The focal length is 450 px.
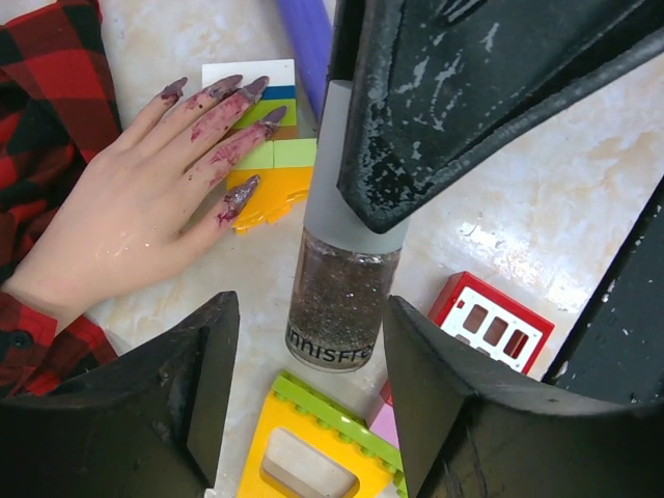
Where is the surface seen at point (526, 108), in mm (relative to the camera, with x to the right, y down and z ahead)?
(33, -24, 78)

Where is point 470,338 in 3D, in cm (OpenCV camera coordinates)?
(8.4, 5.5, 27.9)

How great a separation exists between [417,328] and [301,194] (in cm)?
20.2

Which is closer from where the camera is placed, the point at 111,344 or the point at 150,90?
the point at 111,344

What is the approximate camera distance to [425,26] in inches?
2.76

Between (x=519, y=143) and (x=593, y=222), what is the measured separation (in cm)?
7.6

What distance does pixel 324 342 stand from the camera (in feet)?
0.340

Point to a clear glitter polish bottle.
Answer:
(338, 300)

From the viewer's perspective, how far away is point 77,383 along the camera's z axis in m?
0.075

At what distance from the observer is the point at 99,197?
0.252m

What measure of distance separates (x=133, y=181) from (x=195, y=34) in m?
0.154

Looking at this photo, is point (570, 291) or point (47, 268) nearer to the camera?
point (47, 268)

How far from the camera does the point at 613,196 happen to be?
32.7 cm

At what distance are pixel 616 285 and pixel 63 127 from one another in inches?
15.03

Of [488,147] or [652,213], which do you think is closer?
[488,147]

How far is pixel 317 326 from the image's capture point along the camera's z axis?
102 mm

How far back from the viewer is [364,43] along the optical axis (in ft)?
0.237

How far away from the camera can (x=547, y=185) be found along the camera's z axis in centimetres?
32.8
